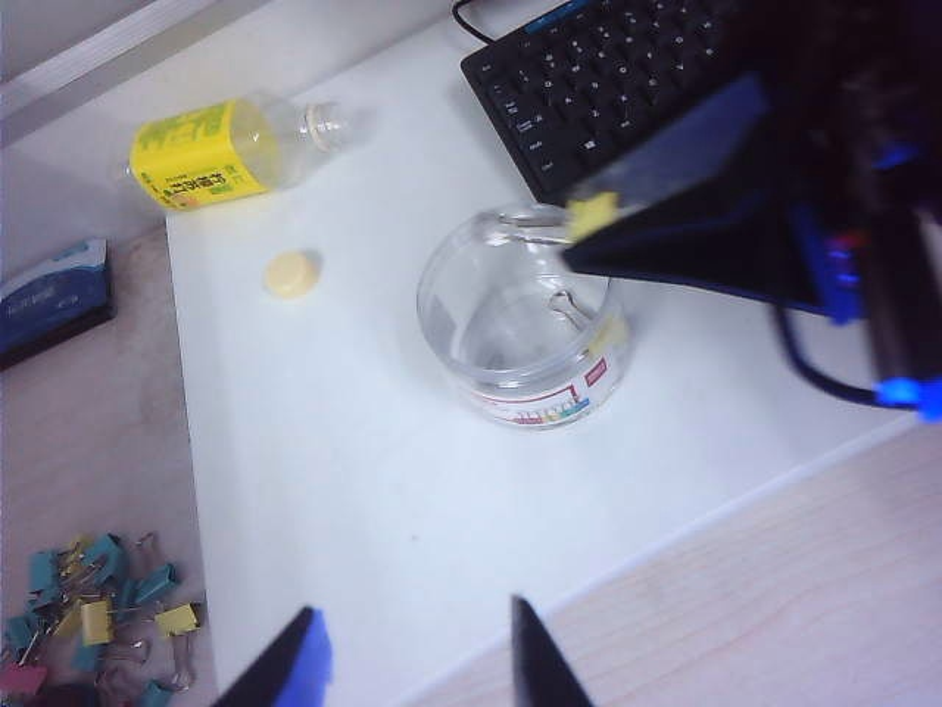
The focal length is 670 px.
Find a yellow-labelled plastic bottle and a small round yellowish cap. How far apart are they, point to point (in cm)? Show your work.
Yellow-labelled plastic bottle: pixel (237, 148), depth ~ 46.9 cm
Small round yellowish cap: pixel (292, 273), depth ~ 44.8 cm
Gap across the image ~ 10.0 cm
Depth gap = 46.9 - 44.8 = 2.1 cm
Total distance = sqrt(gap across the image**2 + depth gap**2) = sqrt(10.0**2 + 2.1**2) = 10.2 cm
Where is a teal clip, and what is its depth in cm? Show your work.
Position in the image: (158, 582)
Edges: (134, 599), (174, 573)
Size in pixels = sqrt((174 - 134)**2 + (599 - 573)**2) = 48 px
Actual size ~ 3.0 cm
Depth = focal length * actual size / size in pixels = 670 * 3.0 / 48 = 41.9 cm
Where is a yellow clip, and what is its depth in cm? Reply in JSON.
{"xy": [174, 622], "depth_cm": 42.0}
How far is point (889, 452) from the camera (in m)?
0.352
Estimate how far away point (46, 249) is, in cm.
61.1
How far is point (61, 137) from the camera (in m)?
0.536
